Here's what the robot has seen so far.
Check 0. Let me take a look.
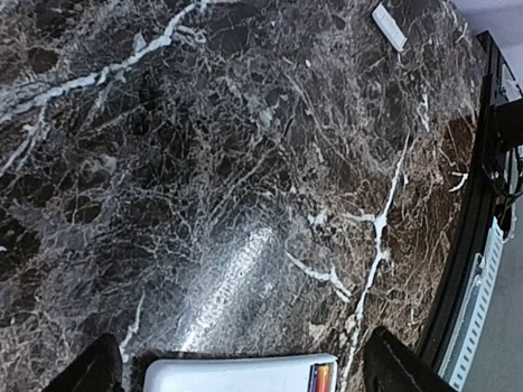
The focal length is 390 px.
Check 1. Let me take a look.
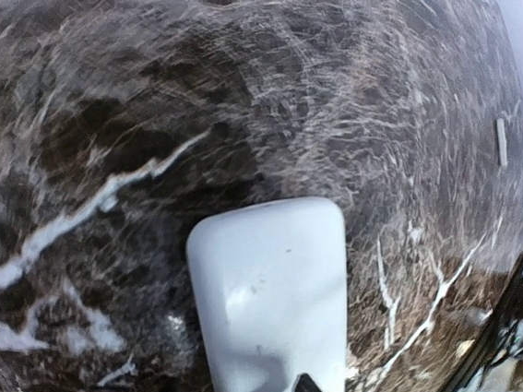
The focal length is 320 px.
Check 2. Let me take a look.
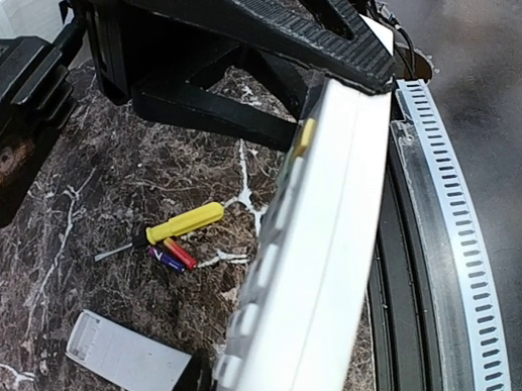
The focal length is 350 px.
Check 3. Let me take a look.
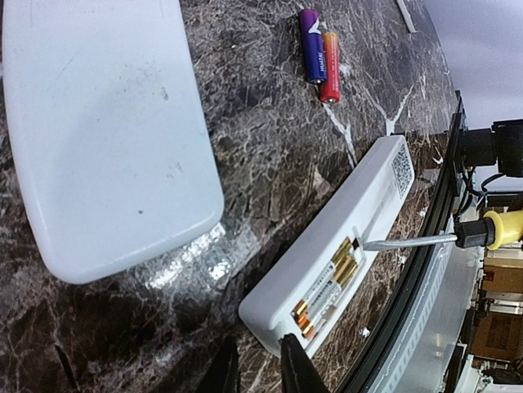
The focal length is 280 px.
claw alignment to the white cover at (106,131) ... Left 1.5 inches, up 3.0 inches
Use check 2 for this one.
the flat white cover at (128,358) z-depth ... 10.6 inches
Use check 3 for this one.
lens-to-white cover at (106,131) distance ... 2.3 inches
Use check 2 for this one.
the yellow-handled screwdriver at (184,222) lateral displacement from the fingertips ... Left 2.6 inches
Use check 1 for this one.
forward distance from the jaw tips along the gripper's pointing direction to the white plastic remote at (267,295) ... 0.4 inches
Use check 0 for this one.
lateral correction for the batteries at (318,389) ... Right
